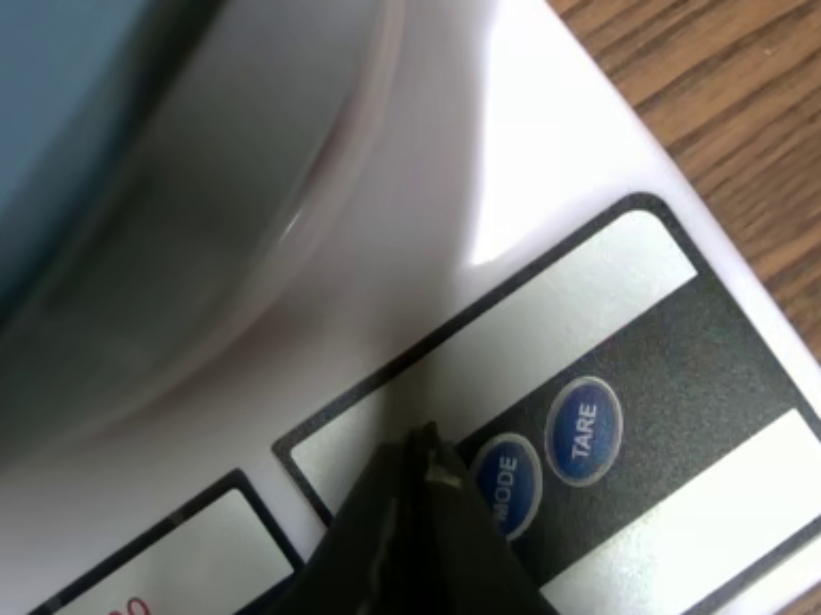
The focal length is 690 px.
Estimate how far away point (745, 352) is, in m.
0.100
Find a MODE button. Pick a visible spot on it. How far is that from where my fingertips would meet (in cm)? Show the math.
Where the fingertips would meet: pixel (419, 480), depth ≈ 9.5 cm
MODE button: pixel (503, 481), depth ≈ 10.1 cm
Ahead = object depth - fingertip depth = 10.1 - 9.5 = 0.6 cm
Right of the fingertips ≈ 1.2 cm
Down from the fingertips ≈ 0.2 cm
Straight-line distance = √(ahead² + right² + down²) = √(0.6² + 1.2² + 0.2²) = 1.4 cm
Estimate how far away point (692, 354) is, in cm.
10.1
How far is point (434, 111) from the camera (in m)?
0.106
